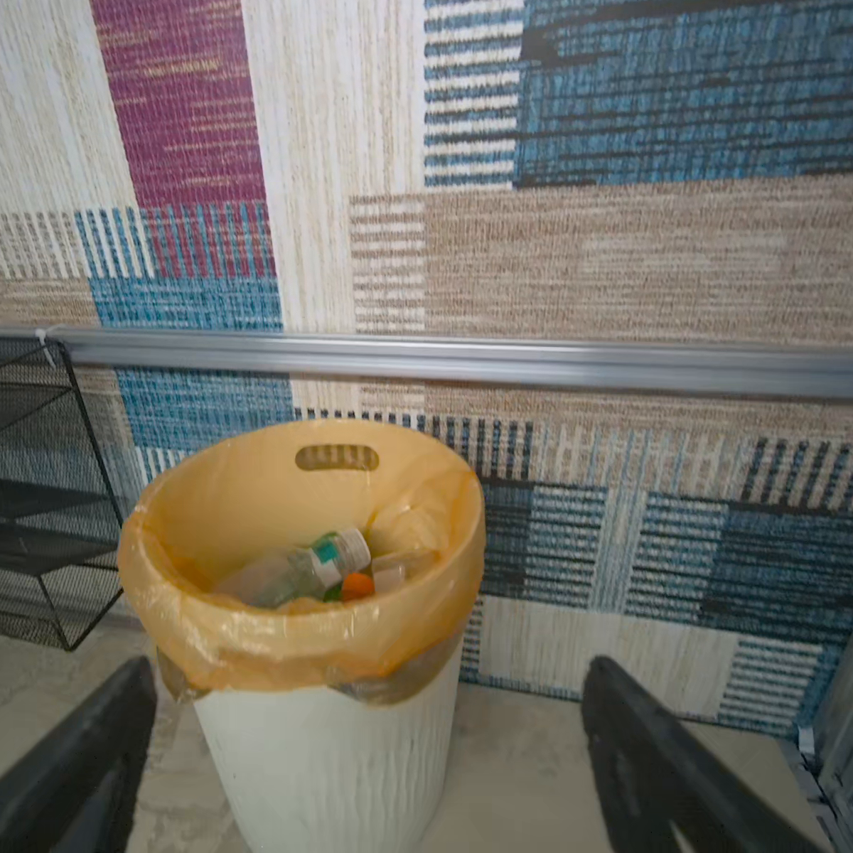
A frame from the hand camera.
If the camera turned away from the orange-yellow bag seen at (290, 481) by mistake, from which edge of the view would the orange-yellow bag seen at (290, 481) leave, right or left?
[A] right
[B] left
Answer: B
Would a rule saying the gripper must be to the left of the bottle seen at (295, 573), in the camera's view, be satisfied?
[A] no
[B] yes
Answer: A
